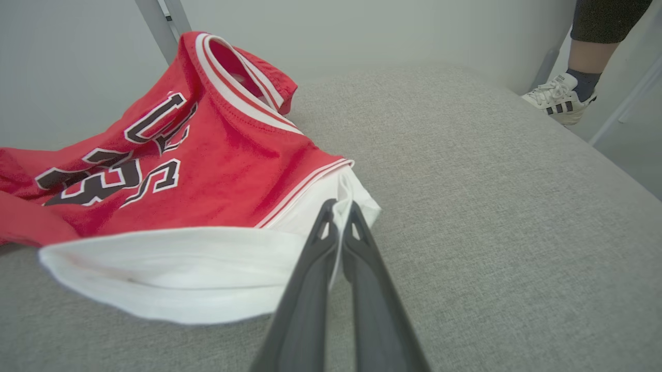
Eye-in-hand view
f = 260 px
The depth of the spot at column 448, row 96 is 31.5 centimetres.
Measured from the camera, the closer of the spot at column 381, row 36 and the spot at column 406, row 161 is the spot at column 406, row 161.
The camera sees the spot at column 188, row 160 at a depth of 18.9 centimetres.
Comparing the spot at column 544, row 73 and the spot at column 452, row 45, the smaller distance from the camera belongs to the spot at column 452, row 45.
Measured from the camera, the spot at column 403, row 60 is 66.5 centimetres away.
